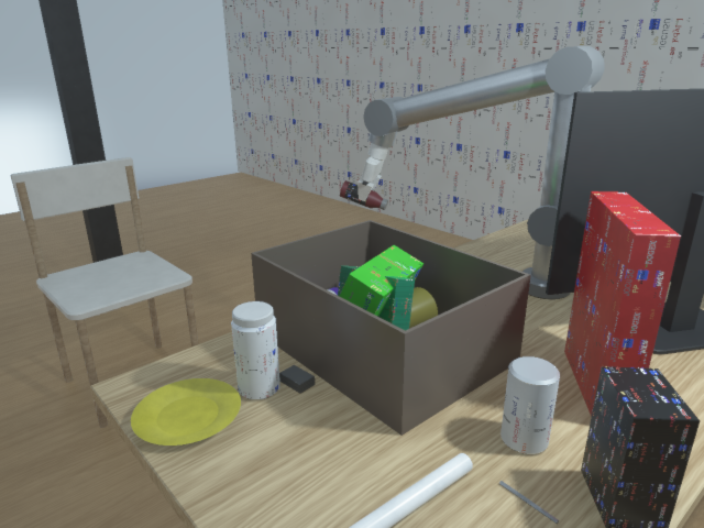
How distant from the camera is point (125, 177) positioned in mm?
2111

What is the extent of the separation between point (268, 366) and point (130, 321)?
2.037 m

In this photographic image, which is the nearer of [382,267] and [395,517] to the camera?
[395,517]

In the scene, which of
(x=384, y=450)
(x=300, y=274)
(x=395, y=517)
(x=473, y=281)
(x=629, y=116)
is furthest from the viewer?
(x=300, y=274)

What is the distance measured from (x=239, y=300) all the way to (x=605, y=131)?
2249 mm

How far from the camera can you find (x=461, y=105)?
119.2 centimetres

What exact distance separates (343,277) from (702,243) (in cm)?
65.5

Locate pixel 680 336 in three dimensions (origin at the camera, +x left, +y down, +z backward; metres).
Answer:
(-0.625, 0.137, -1.023)

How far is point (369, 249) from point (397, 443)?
517 mm

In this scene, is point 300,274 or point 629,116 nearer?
point 629,116

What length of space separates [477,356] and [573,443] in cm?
18.4

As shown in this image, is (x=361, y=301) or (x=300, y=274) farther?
(x=300, y=274)

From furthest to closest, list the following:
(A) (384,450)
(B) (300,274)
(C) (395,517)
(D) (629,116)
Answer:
1. (B) (300,274)
2. (D) (629,116)
3. (A) (384,450)
4. (C) (395,517)

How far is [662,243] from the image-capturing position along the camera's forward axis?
2.237 feet

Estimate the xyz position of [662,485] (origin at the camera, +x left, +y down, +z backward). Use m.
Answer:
(-0.345, 0.246, -0.597)

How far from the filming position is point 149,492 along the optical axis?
1.635 meters

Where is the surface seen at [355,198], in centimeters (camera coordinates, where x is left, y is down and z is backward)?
(-1.0, -17.7, -145.2)

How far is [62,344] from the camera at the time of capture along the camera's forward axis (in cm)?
210.7

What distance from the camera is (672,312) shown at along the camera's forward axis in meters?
1.024

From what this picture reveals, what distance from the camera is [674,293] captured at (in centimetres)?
101.5

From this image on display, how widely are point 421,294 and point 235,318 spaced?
383 mm

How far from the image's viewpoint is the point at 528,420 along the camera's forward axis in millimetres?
722

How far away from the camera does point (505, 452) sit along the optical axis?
0.751m
